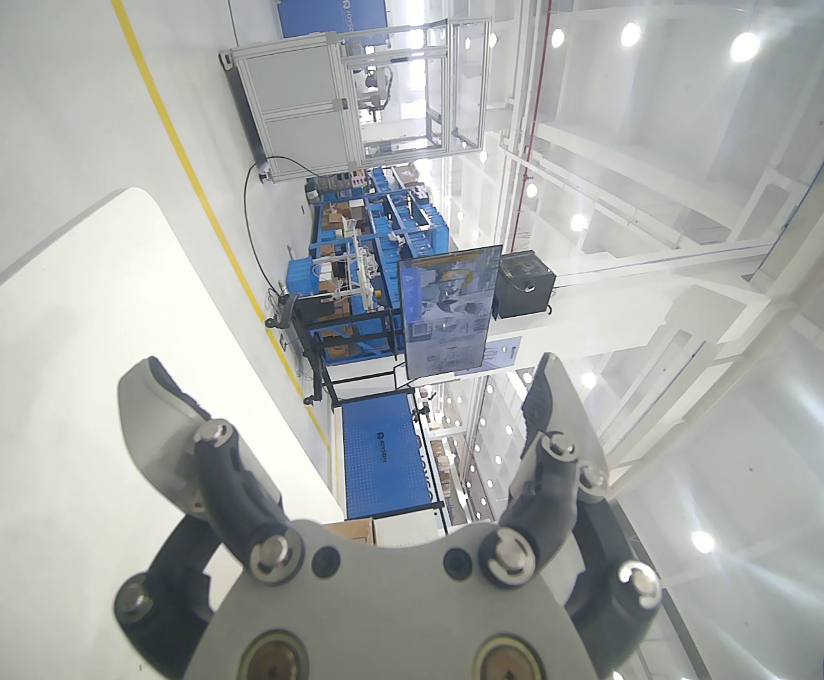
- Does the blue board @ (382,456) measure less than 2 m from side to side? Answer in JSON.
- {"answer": true}
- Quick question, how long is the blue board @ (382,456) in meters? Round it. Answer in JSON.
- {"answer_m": 1.4}
